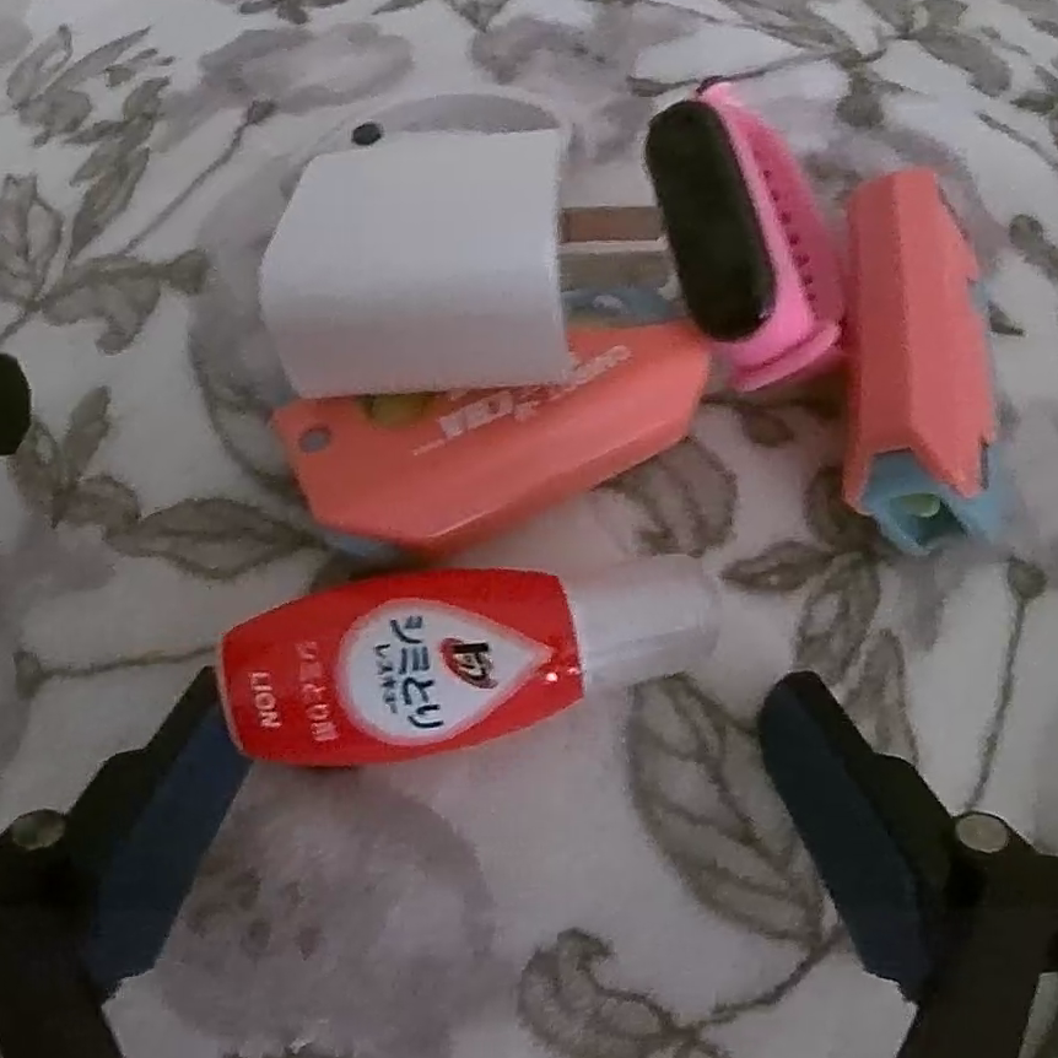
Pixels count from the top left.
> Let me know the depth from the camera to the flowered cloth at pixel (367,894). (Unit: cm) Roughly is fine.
Roughly 11 cm.
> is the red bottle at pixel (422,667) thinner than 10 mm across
no
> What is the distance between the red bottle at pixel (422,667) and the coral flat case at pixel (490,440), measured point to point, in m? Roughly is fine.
It's about 0.04 m.
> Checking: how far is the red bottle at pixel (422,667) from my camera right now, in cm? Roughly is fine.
It's roughly 10 cm from the lens.
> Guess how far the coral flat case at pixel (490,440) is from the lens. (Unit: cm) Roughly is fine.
It's roughly 11 cm from the lens.
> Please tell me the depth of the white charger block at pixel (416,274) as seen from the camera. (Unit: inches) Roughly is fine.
The camera is 4 in from the white charger block at pixel (416,274).
